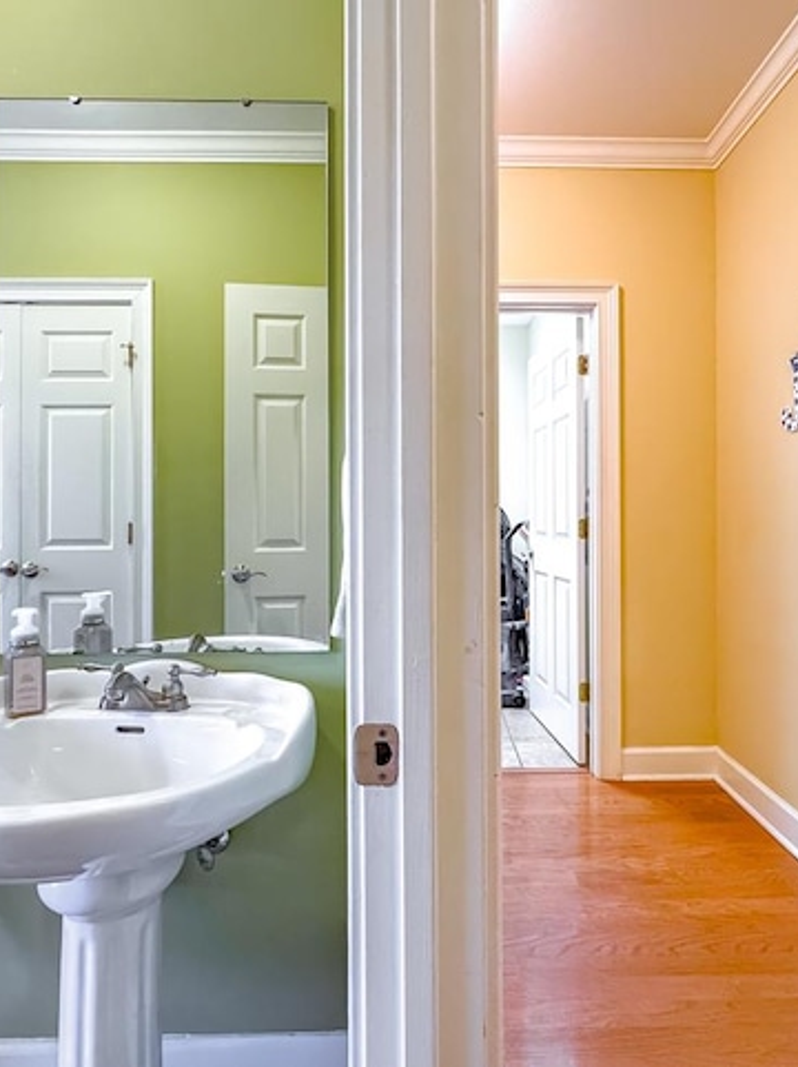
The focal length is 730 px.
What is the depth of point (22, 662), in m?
1.23
